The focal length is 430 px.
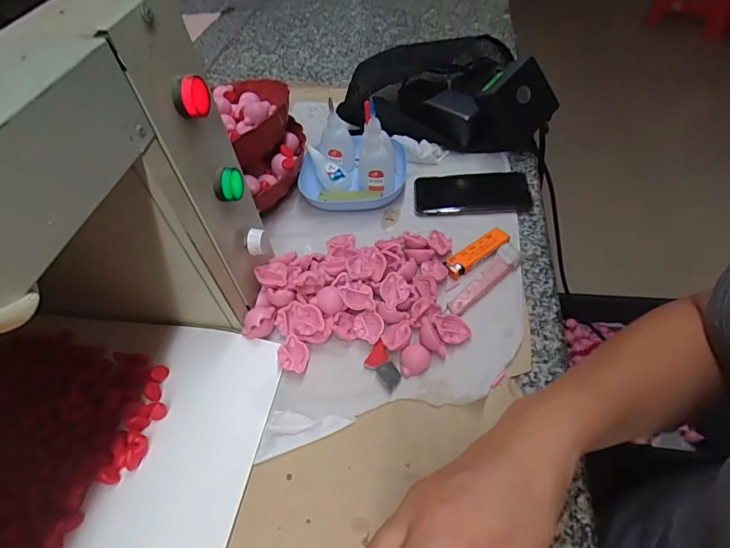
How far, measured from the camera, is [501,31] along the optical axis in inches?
33.30

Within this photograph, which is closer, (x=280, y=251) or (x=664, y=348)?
(x=664, y=348)

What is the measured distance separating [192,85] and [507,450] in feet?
1.02

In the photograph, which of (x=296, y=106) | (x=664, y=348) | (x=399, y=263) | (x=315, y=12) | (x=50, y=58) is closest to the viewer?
(x=50, y=58)

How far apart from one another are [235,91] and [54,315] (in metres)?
0.38

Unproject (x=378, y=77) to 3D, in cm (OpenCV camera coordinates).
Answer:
(2.1, -30.5, 67.1)

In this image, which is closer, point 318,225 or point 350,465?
point 350,465

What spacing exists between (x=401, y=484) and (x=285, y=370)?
141 millimetres

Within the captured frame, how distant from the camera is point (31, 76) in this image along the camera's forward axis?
0.22 metres

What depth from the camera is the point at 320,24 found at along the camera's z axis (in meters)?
1.02

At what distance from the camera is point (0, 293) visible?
0.27 meters

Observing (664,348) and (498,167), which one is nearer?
(664,348)

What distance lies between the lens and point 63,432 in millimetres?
357

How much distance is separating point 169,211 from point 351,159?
1.082ft

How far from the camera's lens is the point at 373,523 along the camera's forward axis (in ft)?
1.04

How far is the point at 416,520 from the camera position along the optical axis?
0.711 feet

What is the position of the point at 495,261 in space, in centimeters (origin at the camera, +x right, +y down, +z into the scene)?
(13.7, -1.3, 45.4)

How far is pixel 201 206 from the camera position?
0.34 metres

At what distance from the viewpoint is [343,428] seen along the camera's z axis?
1.199ft

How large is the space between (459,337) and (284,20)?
970mm

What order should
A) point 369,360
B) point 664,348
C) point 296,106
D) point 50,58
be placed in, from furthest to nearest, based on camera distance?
point 296,106 → point 369,360 → point 664,348 → point 50,58

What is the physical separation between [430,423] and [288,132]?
422 mm

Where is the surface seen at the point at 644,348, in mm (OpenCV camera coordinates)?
(200, 54, 309)
